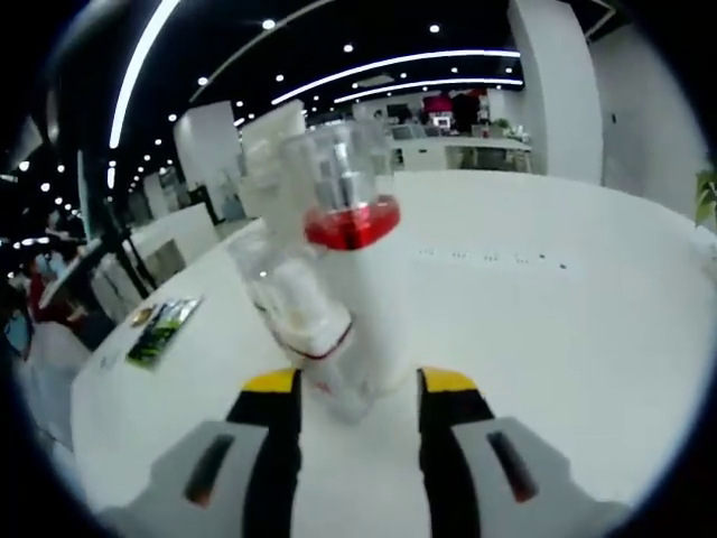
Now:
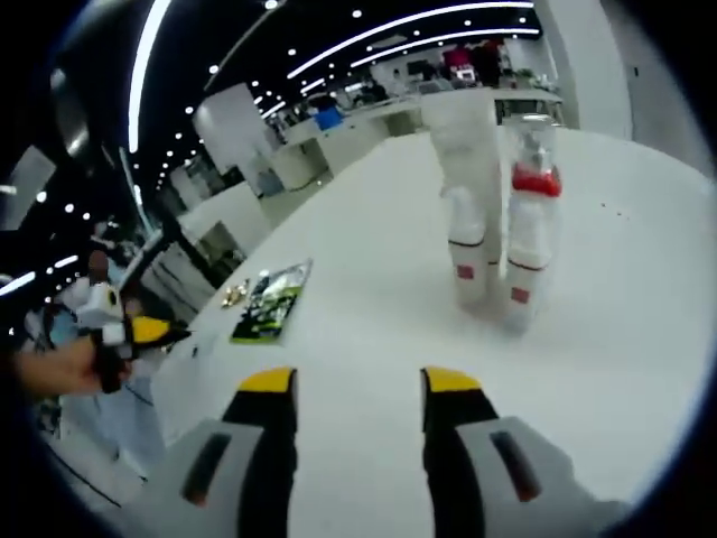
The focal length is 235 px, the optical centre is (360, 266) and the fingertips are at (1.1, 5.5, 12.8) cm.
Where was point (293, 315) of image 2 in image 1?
[169, 346]
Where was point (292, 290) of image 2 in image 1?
[174, 324]
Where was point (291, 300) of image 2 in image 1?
[170, 333]
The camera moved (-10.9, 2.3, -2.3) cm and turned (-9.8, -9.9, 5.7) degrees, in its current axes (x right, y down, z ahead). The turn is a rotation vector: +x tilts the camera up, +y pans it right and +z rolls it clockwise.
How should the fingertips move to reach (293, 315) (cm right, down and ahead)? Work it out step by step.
Same point in image 1: (169, 346)
Lens distortion: too large to triangulate
Estimated depth ≈ 29.9 cm
Right of the camera ≈ -8.9 cm
Down from the camera ≈ 6.5 cm
Offset = (right, down, depth) − fingertips = (-8.9, 6.5, 29.9) − (1.1, 5.5, 12.8) = (-10.0, 1.0, 17.1) cm
Would closing now pinch that exact spot? no
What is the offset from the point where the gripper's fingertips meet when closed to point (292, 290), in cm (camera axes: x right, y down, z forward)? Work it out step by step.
Same point in image 1: (174, 324)
Lens distortion: too large to triangulate
Estimated depth ≈ 33.5 cm
Right of the camera ≈ -9.9 cm
Down from the camera ≈ 3.6 cm
Offset = (right, down, depth) − fingertips = (-9.9, 3.6, 33.5) − (1.1, 5.5, 12.8) = (-11.0, -1.9, 20.7) cm
Would closing now pinch that exact spot? no
